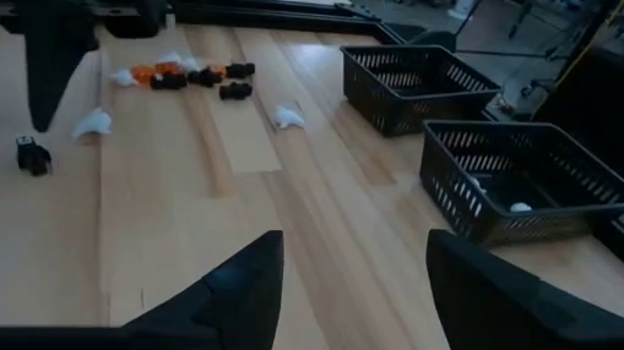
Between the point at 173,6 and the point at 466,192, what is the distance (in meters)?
0.429

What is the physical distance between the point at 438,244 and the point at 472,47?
3.646 metres

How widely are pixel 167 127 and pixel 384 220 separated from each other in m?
0.199

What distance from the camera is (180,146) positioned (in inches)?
12.90

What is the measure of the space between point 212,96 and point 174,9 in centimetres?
18.6

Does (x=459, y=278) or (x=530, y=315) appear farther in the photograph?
(x=459, y=278)

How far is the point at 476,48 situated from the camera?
3.307m

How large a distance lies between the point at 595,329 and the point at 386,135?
1.166ft

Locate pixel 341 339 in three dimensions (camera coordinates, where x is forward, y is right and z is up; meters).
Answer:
(0.223, 0.017, -0.093)

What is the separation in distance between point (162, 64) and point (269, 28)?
0.217m

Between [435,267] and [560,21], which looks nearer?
[435,267]

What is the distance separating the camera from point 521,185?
38.4cm

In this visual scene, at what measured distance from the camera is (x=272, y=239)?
0.321 ft

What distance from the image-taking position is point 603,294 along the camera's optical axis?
0.958ft

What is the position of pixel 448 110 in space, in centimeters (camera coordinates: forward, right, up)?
(40.8, 14.0, 6.6)

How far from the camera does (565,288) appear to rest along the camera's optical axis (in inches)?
11.41

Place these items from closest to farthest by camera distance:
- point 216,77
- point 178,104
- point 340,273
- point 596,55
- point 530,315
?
point 530,315, point 340,273, point 178,104, point 216,77, point 596,55

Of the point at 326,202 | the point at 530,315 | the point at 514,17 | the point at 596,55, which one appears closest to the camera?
the point at 530,315

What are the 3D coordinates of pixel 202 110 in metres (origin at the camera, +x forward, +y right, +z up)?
(0.375, -0.102, 0.060)

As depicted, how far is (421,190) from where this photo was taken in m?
0.349

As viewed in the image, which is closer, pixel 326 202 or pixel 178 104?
pixel 326 202

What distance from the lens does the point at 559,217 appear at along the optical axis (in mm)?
289

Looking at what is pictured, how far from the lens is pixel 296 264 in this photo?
257 mm
